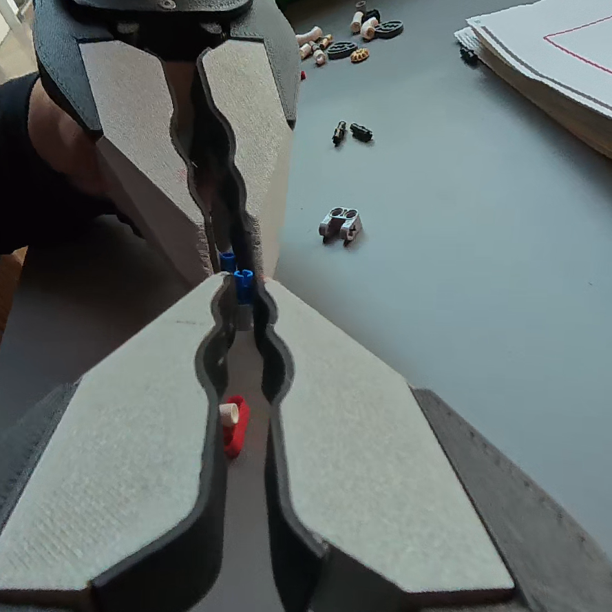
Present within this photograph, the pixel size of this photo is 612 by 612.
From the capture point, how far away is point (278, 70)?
197mm

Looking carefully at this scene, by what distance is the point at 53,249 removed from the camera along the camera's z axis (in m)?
0.35

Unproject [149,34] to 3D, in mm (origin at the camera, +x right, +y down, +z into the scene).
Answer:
(-57, -95, 196)

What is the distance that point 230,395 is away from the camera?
0.727 ft

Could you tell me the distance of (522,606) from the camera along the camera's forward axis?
2.54 inches

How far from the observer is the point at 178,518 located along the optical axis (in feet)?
0.23

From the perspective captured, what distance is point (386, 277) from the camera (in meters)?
0.24

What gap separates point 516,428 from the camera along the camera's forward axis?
0.18 meters

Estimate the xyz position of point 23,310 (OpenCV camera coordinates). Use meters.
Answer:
(-0.169, 0.004, 0.310)

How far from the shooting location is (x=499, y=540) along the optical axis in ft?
0.24

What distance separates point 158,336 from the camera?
10.6cm
